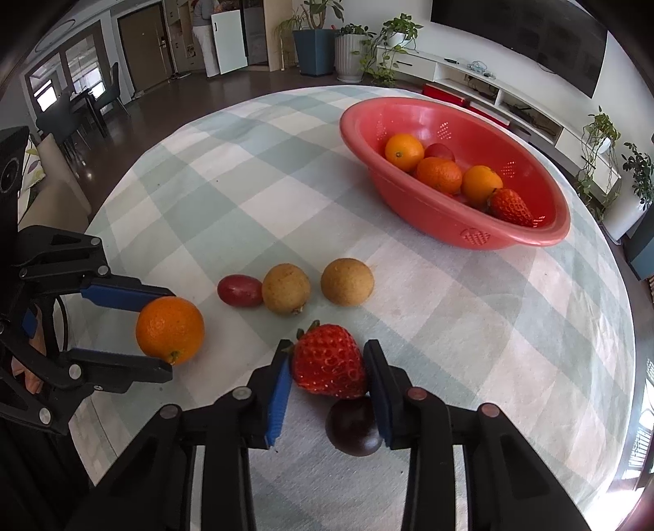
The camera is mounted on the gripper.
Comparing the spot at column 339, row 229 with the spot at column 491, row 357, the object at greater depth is the spot at column 339, row 229.
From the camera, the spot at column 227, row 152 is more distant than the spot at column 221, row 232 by 5.7 cm.
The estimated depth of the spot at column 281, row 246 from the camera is 16.7 cm.
